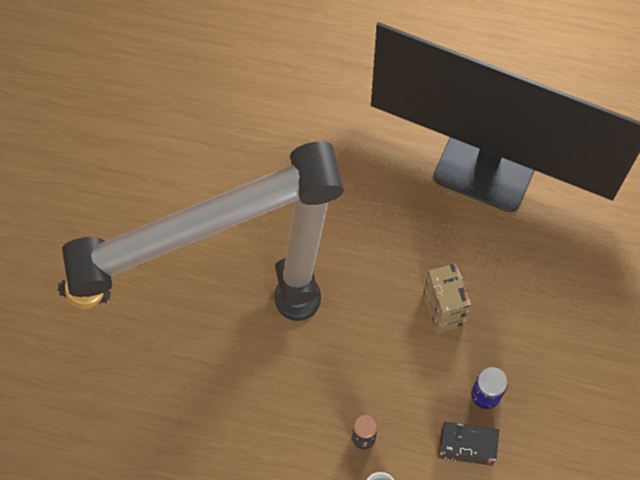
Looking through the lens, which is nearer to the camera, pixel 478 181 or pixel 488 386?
pixel 488 386

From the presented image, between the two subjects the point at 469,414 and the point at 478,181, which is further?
the point at 478,181

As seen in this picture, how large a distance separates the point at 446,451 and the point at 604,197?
702mm

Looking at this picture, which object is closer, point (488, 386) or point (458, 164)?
point (488, 386)

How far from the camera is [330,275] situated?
9.597ft

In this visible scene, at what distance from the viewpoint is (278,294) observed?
2.872 metres

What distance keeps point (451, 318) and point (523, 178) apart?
43.5cm

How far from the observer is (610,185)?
2816mm

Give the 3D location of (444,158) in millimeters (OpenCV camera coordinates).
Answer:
(302, -198, 3020)

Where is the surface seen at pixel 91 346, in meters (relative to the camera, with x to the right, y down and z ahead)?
(-0.527, 0.246, 2.866)

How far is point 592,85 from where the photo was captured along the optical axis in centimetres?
310.1

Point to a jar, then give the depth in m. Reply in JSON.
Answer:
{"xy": [489, 388], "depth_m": 2.695}

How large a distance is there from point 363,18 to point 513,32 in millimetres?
382

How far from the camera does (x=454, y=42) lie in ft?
10.322

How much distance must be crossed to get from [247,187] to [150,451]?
31.93 inches

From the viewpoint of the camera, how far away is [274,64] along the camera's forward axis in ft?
10.257

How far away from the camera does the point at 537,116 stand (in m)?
2.677

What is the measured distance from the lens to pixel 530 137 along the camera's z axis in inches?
109.19
